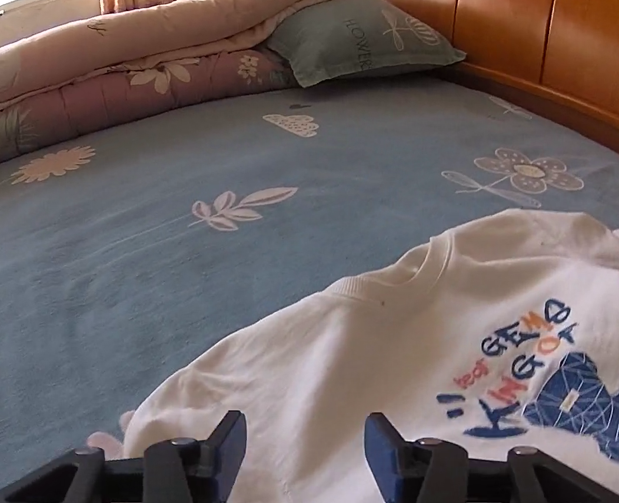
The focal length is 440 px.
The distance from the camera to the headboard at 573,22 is 693 mm.
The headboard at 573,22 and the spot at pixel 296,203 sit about 741 mm from each other.
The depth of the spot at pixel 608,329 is 250 mm.
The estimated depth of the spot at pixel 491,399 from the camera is 245 mm.
